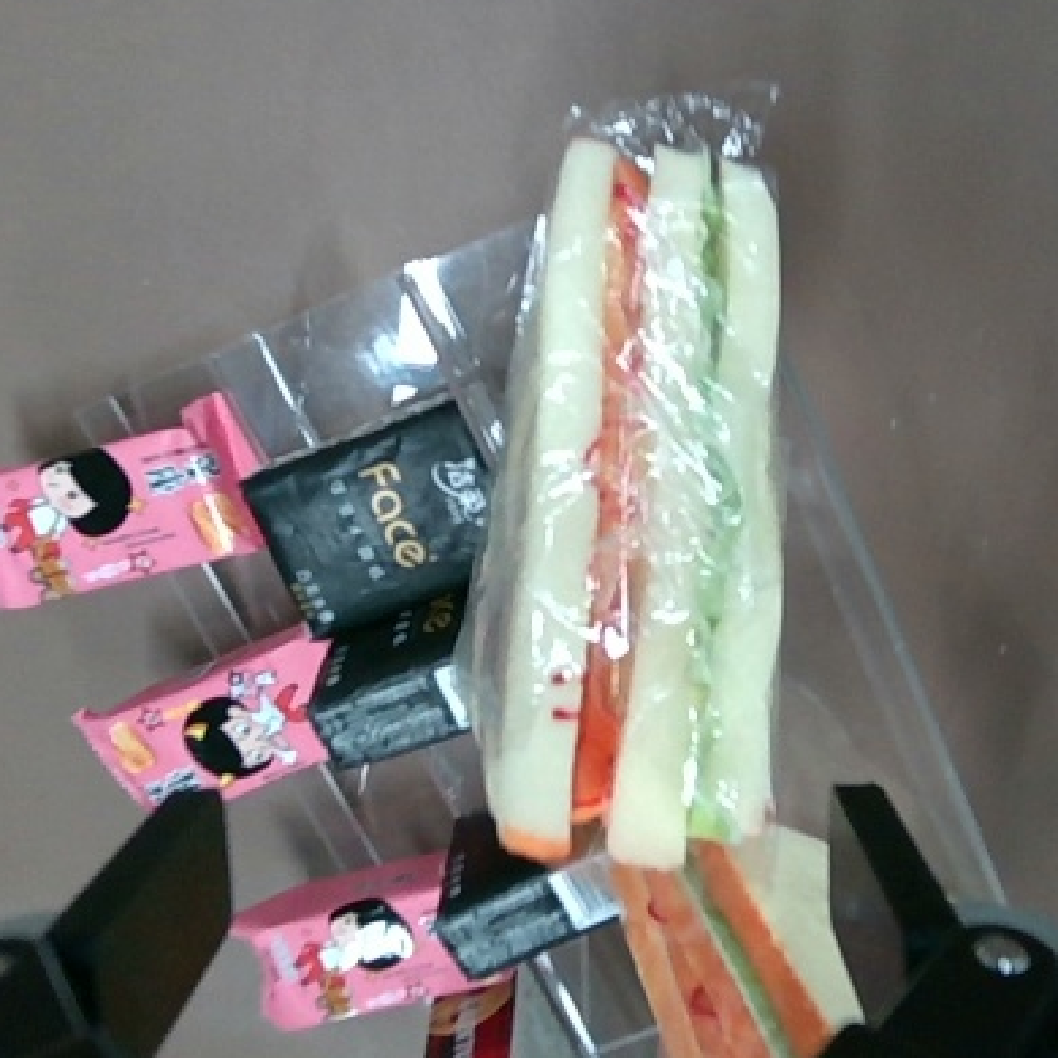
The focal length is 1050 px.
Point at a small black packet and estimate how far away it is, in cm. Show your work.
Pixel: (370, 519)
Opposite edges: (348, 439), (412, 603)
Span in the image = √((412 - 348)² + (603 - 439)²) = 176 px
Actual span ≈ 5.2 cm
Distance = focal length × actual span / span in the image = 1050 × 5.2 / 176 = 31.0 cm
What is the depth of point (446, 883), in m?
0.321
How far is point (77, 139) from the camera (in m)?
0.395
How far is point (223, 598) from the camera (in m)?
0.440
